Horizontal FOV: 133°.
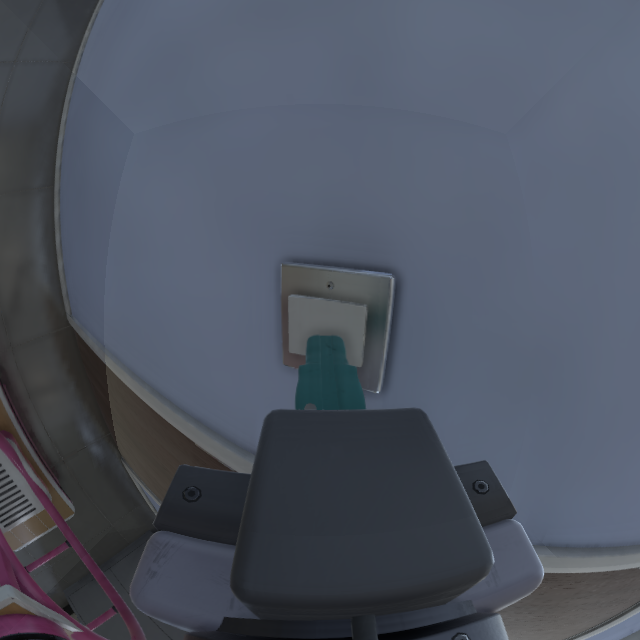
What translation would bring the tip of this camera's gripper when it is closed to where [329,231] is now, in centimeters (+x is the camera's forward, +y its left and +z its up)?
(1.6, -0.4, 7.8)

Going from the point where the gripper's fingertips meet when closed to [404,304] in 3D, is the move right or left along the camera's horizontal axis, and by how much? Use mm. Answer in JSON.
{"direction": "right", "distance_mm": 52}

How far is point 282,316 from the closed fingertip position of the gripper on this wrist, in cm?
5.8

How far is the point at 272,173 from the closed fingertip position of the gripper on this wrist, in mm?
139

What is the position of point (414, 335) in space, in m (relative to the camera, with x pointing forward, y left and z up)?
(0.175, -0.063, -0.010)

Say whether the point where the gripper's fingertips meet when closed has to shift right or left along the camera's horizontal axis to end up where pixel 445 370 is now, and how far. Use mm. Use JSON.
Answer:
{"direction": "right", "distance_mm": 81}

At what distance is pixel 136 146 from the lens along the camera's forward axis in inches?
11.01

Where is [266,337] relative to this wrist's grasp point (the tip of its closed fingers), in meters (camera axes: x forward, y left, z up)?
(0.074, 0.051, 0.001)

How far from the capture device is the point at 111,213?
361 millimetres

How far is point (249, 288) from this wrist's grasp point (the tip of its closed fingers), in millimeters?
104

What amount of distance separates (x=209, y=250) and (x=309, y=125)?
0.492 feet

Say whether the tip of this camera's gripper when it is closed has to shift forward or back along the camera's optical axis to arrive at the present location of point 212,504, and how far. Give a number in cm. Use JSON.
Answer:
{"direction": "back", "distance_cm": 12.1}

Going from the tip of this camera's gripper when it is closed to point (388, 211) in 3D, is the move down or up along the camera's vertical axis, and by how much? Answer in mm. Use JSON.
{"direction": "up", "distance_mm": 85}

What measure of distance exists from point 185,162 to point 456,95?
26.0 centimetres

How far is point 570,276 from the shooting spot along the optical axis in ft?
0.37

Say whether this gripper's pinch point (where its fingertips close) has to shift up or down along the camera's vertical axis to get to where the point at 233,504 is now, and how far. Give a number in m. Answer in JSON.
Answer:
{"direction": "down", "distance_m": 0.022}

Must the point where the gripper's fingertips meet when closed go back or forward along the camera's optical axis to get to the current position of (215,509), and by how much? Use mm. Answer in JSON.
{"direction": "back", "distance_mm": 122}

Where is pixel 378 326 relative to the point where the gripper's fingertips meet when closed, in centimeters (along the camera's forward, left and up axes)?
(0.7, -3.5, 1.3)

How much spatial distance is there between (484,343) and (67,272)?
1.17 m

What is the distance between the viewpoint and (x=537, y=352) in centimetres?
13.4
